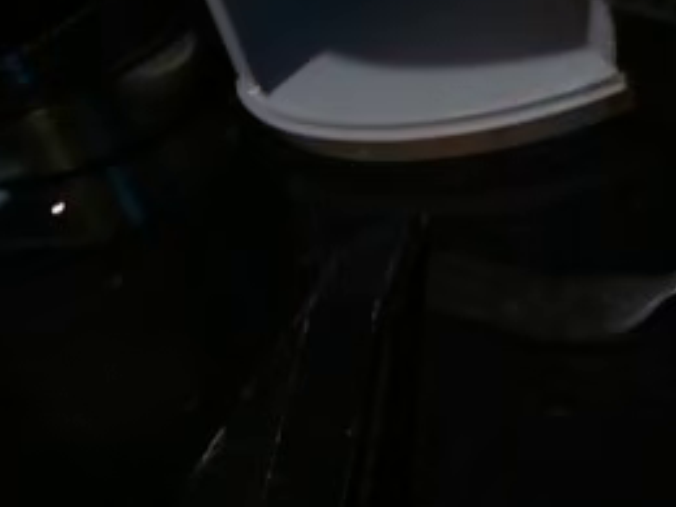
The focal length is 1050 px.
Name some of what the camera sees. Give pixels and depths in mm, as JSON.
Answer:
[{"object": "spoon", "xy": [581, 289], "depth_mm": 271}]

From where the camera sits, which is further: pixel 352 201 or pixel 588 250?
pixel 352 201

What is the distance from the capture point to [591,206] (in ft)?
0.996

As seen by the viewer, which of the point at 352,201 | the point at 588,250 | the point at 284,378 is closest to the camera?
the point at 284,378

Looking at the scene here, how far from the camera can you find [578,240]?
291 millimetres

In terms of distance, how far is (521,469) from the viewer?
0.229 meters

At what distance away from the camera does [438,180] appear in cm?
35.5

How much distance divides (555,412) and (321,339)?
0.168 metres

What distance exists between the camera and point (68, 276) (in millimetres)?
385

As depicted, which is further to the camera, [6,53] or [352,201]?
[6,53]

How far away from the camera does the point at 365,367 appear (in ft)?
0.253

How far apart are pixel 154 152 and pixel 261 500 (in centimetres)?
38.9

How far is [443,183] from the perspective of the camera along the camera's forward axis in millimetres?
351

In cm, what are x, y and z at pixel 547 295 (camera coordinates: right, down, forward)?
(5.6, 1.1, 27.4)

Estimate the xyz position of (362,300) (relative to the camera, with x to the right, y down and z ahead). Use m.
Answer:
(0.002, 0.004, 0.083)

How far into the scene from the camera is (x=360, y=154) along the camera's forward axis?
388mm

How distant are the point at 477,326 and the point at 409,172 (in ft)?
0.349
